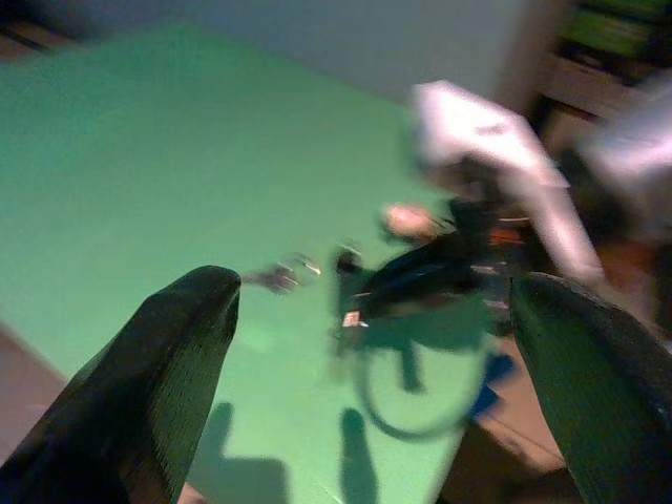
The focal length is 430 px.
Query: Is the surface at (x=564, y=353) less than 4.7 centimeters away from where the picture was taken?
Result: no
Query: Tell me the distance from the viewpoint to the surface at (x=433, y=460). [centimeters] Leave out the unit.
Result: 25.2
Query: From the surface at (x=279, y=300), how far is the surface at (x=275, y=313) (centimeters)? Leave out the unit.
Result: 1.1
